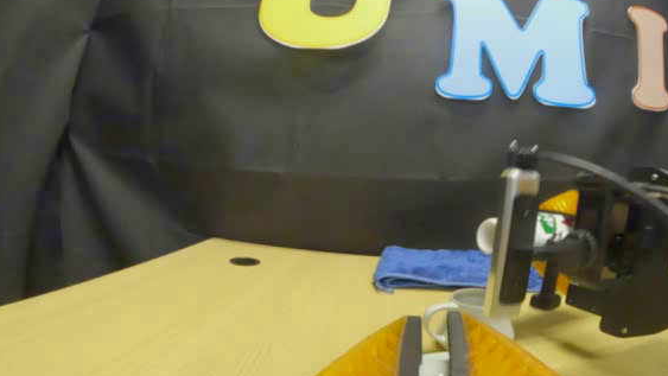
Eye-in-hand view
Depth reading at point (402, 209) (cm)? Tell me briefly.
About 75.6 centimetres.
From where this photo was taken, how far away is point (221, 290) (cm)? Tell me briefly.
Close to 54.2 centimetres.
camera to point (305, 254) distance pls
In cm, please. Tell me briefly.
78.5 centimetres from the camera.
